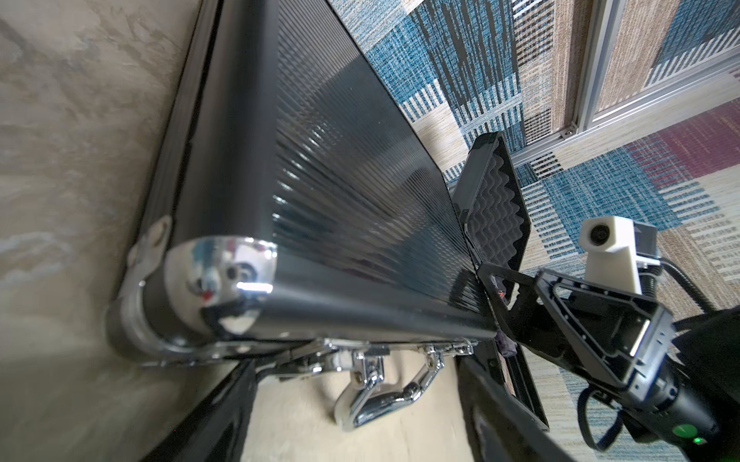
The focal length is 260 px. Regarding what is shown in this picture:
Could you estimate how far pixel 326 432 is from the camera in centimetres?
12.4

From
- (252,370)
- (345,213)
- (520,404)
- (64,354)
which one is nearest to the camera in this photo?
(64,354)

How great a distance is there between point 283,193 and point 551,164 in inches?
36.34

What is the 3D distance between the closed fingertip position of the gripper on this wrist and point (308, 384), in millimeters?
44

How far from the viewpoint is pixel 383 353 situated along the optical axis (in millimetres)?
126

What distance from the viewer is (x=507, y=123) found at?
655mm

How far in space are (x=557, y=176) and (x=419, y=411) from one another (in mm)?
815

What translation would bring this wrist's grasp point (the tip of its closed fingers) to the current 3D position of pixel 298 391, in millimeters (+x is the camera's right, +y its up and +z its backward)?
(-27, -22, -24)

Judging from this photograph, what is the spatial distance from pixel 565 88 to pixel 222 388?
810 mm

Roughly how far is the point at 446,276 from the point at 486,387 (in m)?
0.109

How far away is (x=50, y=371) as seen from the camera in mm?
61

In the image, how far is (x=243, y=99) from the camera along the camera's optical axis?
8.8 centimetres

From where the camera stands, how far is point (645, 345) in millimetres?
183

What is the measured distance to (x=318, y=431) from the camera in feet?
0.395

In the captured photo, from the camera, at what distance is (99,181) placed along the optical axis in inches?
3.42

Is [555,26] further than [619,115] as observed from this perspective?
No

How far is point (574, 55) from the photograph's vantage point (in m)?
0.524

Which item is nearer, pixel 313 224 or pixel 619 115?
pixel 313 224

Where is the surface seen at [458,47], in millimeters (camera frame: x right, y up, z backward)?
(184, 303, -471)

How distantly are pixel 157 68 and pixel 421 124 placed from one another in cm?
56.3

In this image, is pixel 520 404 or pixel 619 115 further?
pixel 619 115

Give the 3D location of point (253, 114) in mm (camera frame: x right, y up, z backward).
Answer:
(-35, 34, -87)

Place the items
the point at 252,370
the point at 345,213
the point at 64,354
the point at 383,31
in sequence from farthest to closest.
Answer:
the point at 383,31, the point at 345,213, the point at 252,370, the point at 64,354

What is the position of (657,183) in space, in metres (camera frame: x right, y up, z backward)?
(0.727, 0.093, -0.624)

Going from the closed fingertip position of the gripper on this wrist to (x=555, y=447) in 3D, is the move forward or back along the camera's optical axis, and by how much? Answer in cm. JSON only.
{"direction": "back", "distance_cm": 3.7}

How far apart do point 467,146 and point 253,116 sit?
71.3cm

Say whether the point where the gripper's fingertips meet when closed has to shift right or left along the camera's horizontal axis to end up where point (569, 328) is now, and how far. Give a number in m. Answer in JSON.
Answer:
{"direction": "right", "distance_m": 0.165}
